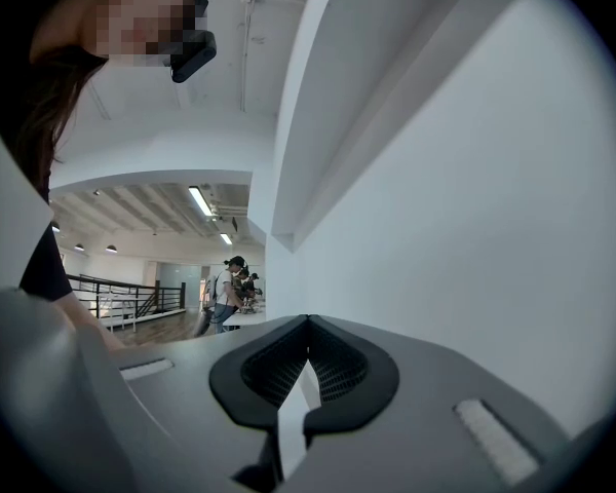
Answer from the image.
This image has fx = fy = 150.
What's farther from the viewpoint: point (258, 237) or point (441, 247)?
That would be point (258, 237).
What's farther from the viewpoint: point (283, 244) or point (193, 280)?
That would be point (193, 280).
What's farther from the viewpoint: point (259, 153) or point (349, 294)?
That would be point (259, 153).
How far off is point (406, 119) from whoever took this picture? No need to be exact.
It's about 185 millimetres away.
Using depth, how far is point (406, 119) from point (258, 237)? No need to be exact.
Close to 1297 millimetres.
Let me check the distance from point (193, 280) to point (441, 247). No need to be exact.
Close to 7782 millimetres.
